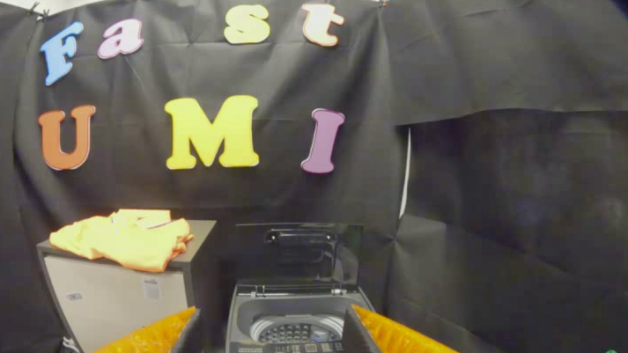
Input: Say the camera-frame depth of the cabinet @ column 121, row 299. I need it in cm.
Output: Approximately 42.5 centimeters.
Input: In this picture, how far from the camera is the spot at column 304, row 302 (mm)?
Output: Its depth is about 715 millimeters.
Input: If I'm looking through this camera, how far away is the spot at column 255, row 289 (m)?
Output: Depth: 0.732 meters.
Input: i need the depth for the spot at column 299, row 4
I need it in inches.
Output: Roughly 41.9 inches from the viewpoint.
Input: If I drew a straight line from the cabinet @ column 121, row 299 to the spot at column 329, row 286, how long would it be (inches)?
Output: Around 21.9 inches.
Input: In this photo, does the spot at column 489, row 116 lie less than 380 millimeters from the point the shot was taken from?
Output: No.
